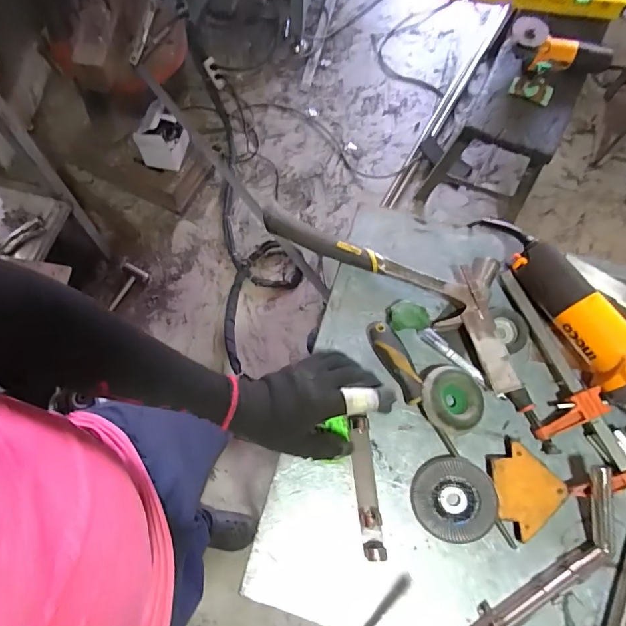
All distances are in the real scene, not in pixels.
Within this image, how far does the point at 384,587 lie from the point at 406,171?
160.1 cm

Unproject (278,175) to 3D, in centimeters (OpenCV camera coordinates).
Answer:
(-14.9, -53.7, 180.1)

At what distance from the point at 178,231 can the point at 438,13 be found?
1.522m

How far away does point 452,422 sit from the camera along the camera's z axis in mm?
536

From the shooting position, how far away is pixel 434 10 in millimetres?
2181

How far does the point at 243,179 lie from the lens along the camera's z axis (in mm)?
1777

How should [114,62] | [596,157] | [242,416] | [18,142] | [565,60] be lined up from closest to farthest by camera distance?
[242,416], [18,142], [114,62], [565,60], [596,157]

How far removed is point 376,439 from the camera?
54.6 centimetres

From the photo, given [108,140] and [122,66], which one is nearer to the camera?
[122,66]

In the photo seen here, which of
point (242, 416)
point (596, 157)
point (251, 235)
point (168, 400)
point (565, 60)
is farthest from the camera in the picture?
point (596, 157)

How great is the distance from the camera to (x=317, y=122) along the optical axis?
1905 mm

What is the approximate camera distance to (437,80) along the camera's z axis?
2095 millimetres

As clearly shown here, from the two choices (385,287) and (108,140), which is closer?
(385,287)

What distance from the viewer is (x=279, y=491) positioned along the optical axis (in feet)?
1.672

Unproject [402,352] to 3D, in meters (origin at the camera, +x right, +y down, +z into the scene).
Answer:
(0.113, 0.054, 0.572)

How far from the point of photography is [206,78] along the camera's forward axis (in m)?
1.899

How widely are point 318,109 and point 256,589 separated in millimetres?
1884

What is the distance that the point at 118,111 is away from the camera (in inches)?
67.45

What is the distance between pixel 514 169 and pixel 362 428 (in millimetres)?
1648

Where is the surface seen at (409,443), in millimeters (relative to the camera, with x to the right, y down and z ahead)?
(120, 167, 545)

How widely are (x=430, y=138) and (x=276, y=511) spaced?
175.9 centimetres

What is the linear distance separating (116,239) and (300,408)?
1433mm
